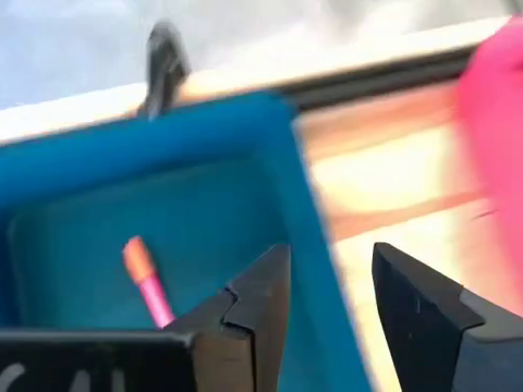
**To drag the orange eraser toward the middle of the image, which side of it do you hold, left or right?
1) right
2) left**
1

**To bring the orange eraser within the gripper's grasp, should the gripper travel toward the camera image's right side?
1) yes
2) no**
2

